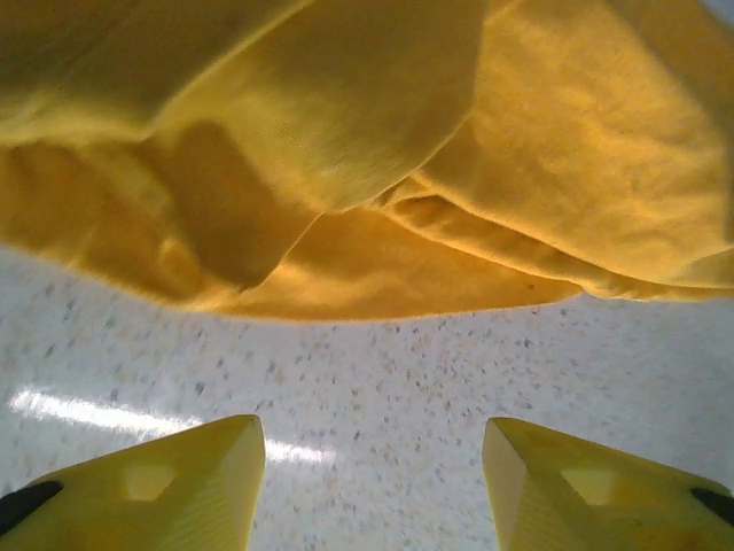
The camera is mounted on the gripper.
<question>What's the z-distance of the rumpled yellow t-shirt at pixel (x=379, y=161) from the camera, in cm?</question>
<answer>11.8 cm</answer>
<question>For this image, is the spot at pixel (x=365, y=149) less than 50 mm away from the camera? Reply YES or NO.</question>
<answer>NO</answer>
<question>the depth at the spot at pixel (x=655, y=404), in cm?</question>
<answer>28.7 cm</answer>
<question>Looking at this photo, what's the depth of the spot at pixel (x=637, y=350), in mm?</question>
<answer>264 mm</answer>
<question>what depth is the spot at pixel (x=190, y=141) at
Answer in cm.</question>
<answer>12.4 cm</answer>
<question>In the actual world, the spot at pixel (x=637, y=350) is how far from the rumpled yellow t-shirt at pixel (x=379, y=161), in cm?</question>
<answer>22.7 cm</answer>
